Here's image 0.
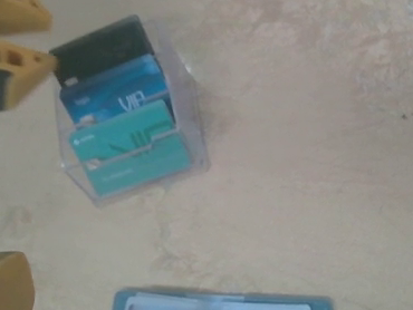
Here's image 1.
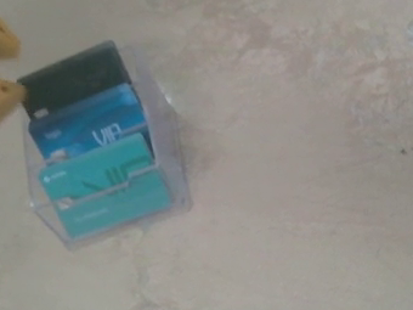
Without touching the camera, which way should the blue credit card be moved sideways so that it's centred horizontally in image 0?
right
